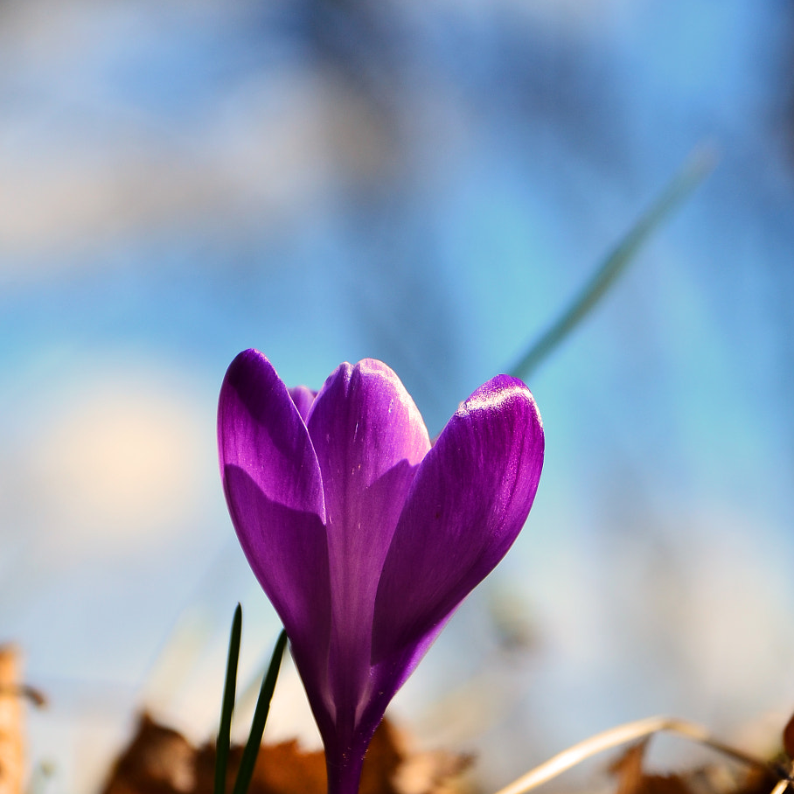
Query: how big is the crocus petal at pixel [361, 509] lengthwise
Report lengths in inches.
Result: 1.5 inches
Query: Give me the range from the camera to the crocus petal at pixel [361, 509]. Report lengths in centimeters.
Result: 20.5 centimeters
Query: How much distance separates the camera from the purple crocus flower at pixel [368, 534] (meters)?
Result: 0.206 meters
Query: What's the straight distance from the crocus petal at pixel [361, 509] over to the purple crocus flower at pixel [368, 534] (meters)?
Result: 0.003 meters
